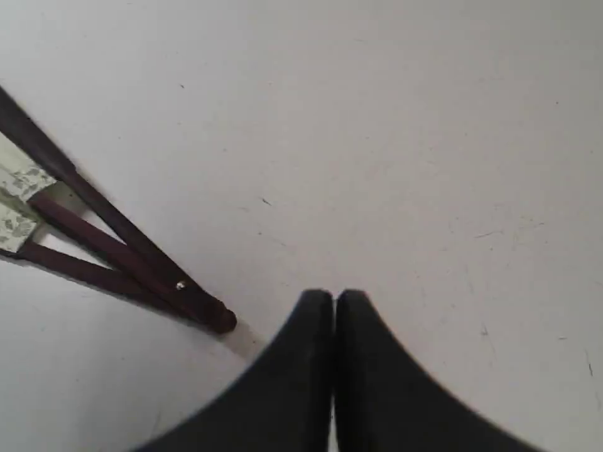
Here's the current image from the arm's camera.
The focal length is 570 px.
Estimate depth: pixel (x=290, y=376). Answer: 8.2 centimetres from the camera.
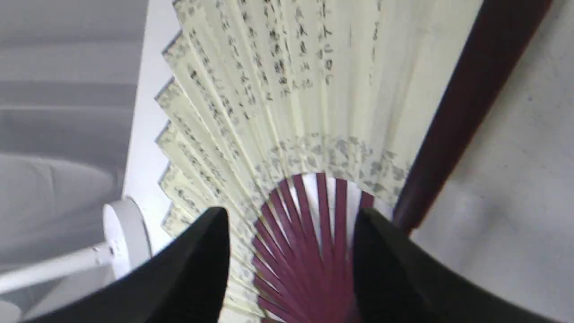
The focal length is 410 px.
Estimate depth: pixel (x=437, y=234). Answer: 18.4 centimetres from the camera.
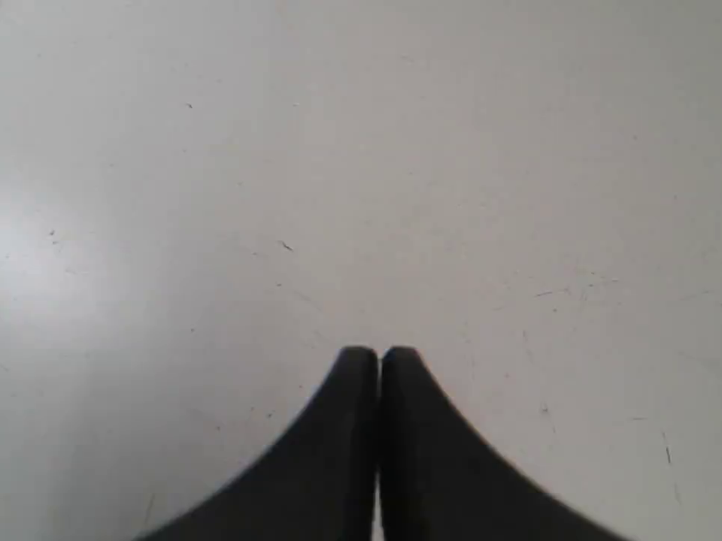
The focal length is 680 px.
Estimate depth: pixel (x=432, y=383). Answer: 10.2 centimetres from the camera.
